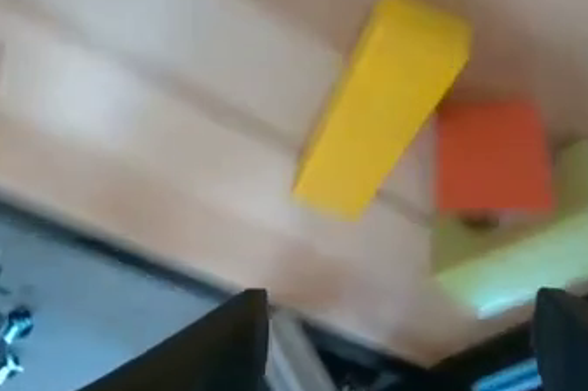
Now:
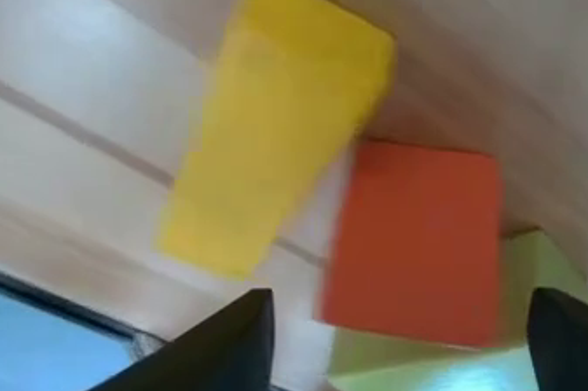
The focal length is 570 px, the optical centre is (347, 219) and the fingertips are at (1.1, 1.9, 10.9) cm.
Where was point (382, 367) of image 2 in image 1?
[473, 258]
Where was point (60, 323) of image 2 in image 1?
[176, 301]
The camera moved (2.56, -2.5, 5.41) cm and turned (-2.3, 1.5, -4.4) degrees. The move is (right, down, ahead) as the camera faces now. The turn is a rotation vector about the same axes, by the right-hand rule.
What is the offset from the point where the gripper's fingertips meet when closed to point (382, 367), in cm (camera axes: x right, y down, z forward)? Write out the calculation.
In image 1: (473, 258)
Lens distortion: small
Corrected for the turn = (473, 258) rotated by (2.3, -1.5, 4.4) degrees = (455, 244)
Parallax in y = 244 - 367 = -123 px
Pixels from centre = 244 - 219 = 25 px
Depth = (focal length · move down - pixels from centre · move ahead) / parallax = (570 · (-2.5) - 25 · 5.41) / (-123) = (-1425 - 135.25) / (-123) = -1560.25 / (-123) = 12.7 cm
Right of the camera = (x - centre x) · depth / focal length = (382 - 347) · 12.7 / 570 = 0.8 cm
Down from the camera = (y - centre y) · depth / focal length = (367 - 219) · 12.7 / 570 = 3.3 cm
From the fingertips = (right, down, depth) - fingertips = (0.8, 3.3, 12.7) - (1.1, 1.9, 10.9) = (-0.3, 1.4, 1.8) cm
Between the fingers? no
